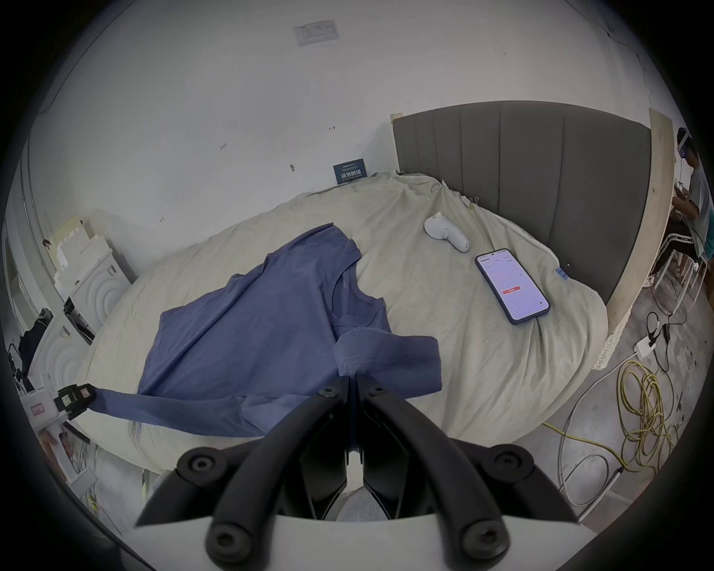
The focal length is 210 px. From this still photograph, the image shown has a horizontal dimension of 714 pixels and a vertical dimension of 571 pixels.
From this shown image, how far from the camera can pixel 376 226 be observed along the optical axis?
53.7 cm

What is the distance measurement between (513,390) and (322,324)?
29.0cm

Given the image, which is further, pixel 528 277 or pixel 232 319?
pixel 232 319

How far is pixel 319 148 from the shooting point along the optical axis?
0.99 metres

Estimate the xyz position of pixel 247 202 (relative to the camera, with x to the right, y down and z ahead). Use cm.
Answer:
(-65.0, -49.5, 108.4)

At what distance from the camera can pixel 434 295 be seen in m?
0.34

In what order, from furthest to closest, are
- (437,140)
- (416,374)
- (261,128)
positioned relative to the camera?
(261,128), (437,140), (416,374)

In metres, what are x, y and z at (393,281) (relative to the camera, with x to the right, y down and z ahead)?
(0.066, -0.008, 0.381)

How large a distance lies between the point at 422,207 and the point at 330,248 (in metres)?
0.29

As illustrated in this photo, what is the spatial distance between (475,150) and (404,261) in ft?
1.17

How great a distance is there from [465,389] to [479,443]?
0.07 m

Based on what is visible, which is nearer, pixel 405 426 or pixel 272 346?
pixel 405 426

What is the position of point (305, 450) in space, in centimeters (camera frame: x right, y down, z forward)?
(-1.7, 5.3, 5.4)

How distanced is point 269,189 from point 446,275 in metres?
1.11

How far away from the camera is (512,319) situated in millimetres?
257

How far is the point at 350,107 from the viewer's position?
87.6cm

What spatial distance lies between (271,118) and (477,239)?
1152 millimetres

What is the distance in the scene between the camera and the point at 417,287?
35.8 centimetres

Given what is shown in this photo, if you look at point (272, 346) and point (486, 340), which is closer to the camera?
point (486, 340)

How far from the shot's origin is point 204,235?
1128 millimetres

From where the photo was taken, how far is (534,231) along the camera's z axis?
1.042 ft

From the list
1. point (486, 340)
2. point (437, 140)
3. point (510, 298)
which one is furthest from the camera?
point (437, 140)

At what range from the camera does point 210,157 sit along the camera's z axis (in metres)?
0.87
